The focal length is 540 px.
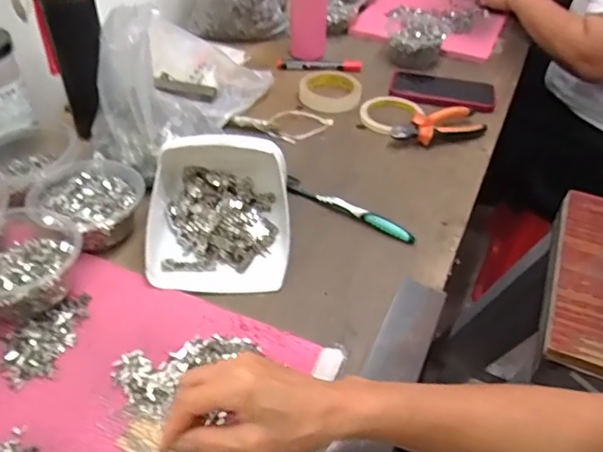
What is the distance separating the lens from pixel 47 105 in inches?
29.89

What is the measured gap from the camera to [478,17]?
1.097 meters

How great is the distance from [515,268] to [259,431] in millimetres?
625

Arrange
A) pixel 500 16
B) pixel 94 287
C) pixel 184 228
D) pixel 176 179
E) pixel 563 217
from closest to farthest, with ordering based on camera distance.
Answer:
1. pixel 94 287
2. pixel 184 228
3. pixel 176 179
4. pixel 563 217
5. pixel 500 16

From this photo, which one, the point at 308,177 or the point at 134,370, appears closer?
the point at 134,370

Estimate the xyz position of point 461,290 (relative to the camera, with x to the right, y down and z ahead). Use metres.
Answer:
(0.451, 0.183, 1.521)

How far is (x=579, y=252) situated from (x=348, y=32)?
1.982 ft

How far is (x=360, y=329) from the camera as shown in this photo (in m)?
0.531

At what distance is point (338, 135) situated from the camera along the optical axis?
0.789m

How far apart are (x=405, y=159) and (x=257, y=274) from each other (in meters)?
0.296

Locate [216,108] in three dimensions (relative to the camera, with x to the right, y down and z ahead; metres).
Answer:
(-0.128, -0.176, 0.807)

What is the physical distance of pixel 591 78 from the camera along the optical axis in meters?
0.979

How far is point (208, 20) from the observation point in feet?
3.172

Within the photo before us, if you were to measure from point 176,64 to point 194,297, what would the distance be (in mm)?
493

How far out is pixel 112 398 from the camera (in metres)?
0.458

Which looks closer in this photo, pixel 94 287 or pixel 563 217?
pixel 94 287

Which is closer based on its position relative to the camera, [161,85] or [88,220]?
[88,220]

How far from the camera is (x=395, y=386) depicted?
0.398m

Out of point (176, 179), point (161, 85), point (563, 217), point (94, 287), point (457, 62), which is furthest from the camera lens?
point (457, 62)

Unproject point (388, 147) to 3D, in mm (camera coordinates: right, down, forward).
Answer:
(123, -111, 765)

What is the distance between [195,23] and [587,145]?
0.816 meters

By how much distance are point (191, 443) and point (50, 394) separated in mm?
160

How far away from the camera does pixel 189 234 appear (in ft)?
1.949
